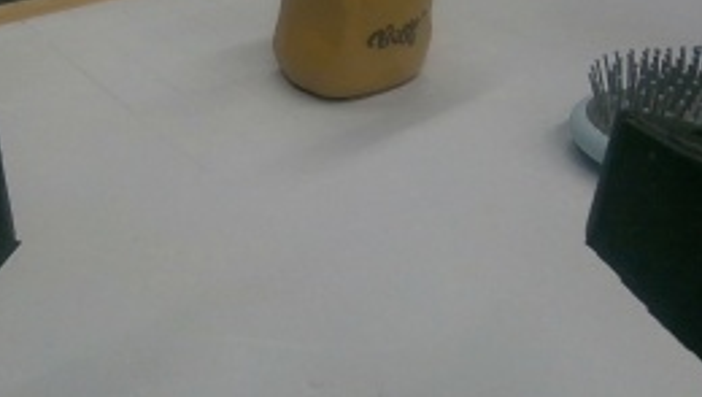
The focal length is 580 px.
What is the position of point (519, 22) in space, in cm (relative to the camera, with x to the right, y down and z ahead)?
(11.1, -11.8, 40.2)

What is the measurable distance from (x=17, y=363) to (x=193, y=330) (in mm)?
52

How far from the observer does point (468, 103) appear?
30.8 centimetres

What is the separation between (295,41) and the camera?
28.8 cm

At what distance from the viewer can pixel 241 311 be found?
18.6 cm

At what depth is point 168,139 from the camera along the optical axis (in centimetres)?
26.1

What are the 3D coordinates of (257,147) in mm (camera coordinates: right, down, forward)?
(-43, -23, 261)

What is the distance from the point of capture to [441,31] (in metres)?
0.38

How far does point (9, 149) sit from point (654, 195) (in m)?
0.25

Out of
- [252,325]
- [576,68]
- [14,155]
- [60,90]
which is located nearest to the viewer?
[252,325]

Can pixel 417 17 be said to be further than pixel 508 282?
Yes

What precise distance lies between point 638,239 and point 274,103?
230 millimetres

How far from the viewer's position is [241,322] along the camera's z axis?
182mm

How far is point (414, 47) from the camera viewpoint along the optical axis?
0.990 feet

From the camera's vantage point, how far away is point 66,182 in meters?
0.23

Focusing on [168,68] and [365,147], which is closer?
[365,147]

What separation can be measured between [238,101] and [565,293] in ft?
0.57

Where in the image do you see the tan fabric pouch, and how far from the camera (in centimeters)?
(357,9), 27.0 centimeters
